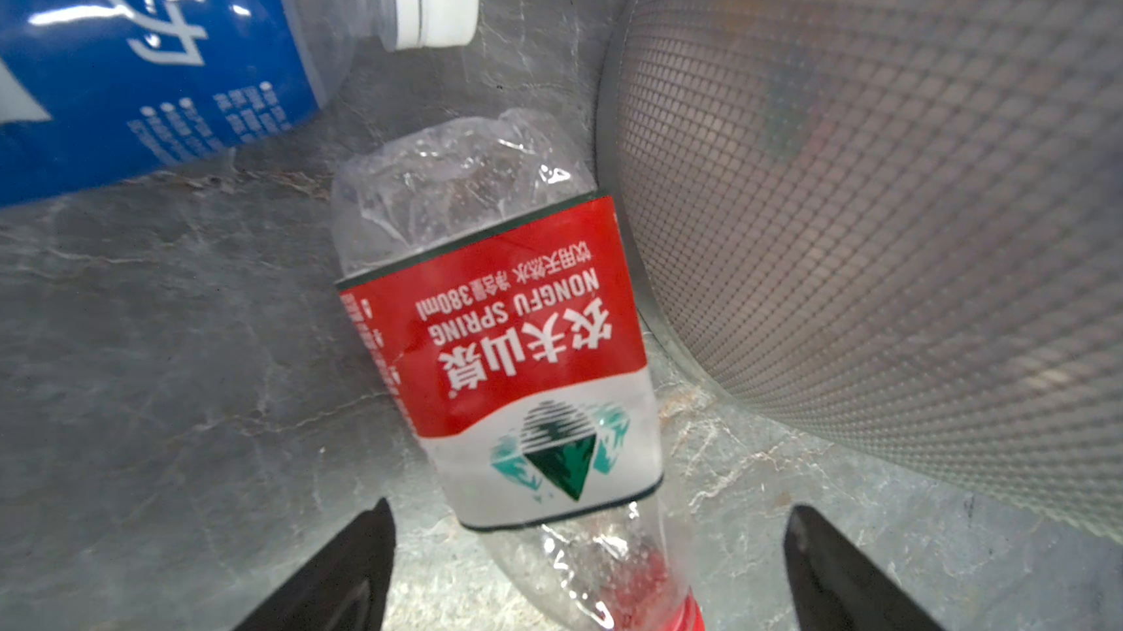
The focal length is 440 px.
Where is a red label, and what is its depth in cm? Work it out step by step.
Location: (506, 317)
Edges: (377, 365), (628, 277)
Span in the image = sqrt((628 - 377)^2 + (365 - 277)^2) = 266 px
Real span: about 6.3 cm
Distance from the camera = focal length * real span / span in the image = 440 * 6.3 / 266 = 10.4 cm
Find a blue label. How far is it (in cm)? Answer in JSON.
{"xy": [123, 59], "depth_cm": 7.8}
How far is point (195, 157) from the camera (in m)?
0.096
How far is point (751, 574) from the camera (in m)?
0.193
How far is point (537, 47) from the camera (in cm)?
16.2
